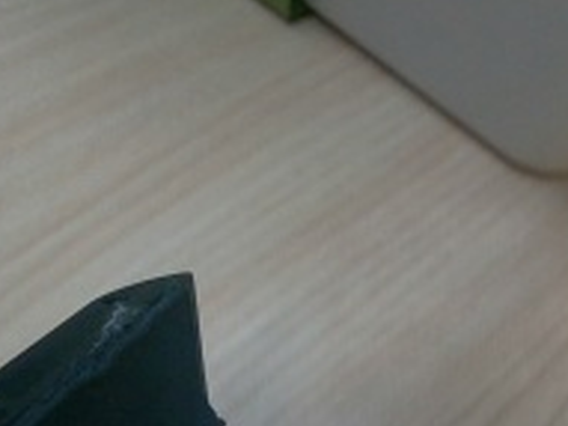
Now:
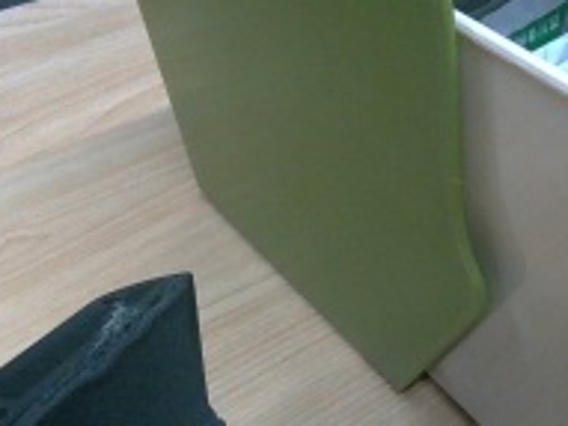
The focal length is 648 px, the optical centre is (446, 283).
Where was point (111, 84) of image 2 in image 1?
out of view
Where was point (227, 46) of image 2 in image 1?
out of view
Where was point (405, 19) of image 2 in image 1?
out of view
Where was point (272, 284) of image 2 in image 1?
out of view
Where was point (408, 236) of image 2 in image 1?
out of view
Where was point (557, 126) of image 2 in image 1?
moved
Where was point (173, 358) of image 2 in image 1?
on the gripper
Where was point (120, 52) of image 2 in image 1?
out of view
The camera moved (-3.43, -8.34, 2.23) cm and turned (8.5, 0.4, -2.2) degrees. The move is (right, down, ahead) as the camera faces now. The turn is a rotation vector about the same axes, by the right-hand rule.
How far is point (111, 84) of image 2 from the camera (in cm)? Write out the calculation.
Match in image 1: out of view, so can't triangulate
Depth by eye: about 29.6 cm
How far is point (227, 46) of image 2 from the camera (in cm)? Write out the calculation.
Match in image 1: out of view, so can't triangulate
Depth by eye: about 15.7 cm
